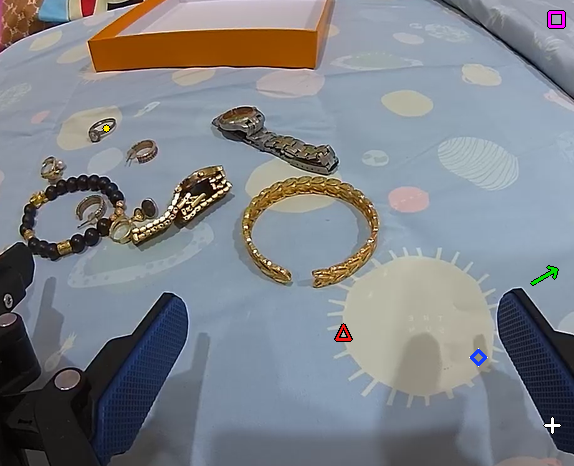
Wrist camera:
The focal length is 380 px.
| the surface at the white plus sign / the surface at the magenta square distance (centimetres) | 42.4 |
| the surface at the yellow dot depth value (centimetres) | 24.5 |
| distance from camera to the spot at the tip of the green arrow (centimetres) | 14.8 |
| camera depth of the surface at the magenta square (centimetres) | 29.5 |
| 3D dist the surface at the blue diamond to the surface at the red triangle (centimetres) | 5.3 |
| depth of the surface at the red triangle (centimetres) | 14.3 |
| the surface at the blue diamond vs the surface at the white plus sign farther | surface at the blue diamond |
